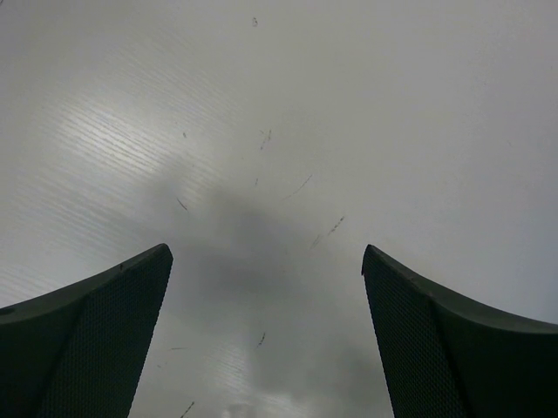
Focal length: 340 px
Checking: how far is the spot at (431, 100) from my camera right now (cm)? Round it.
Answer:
36 cm.
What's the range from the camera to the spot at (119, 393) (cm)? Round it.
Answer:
10 cm.
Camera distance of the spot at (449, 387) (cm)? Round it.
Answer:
7 cm.
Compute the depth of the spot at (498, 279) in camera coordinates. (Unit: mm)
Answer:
408 mm.
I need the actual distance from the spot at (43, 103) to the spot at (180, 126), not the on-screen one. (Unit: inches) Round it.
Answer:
4 in.
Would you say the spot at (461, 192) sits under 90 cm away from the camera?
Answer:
Yep.
